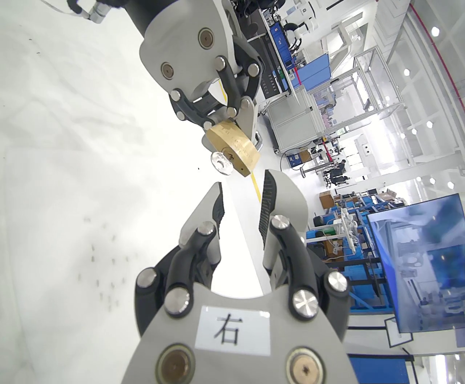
Q: I'd like the distance from the camera to the white label located at column 225, row 330. Use a full sentence.
A: From where the picture was taken, the white label located at column 225, row 330 is about 5.3 centimeters away.
Q: The white label located at column 225, row 330, length end to end? Use a full sentence.
A: From one end to the other, the white label located at column 225, row 330 is roughly 2.3 centimeters.
